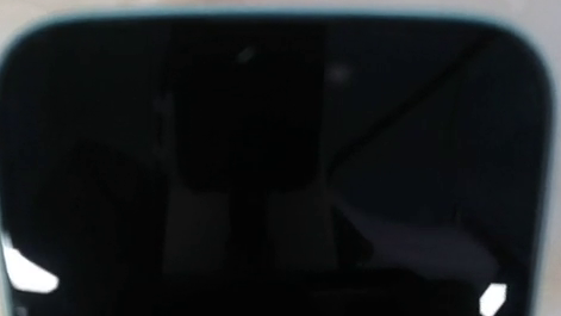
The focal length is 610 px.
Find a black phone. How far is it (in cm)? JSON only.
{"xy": [270, 214], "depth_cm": 9.9}
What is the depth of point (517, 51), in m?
0.103
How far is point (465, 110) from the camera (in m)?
0.100
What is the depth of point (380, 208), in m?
0.100
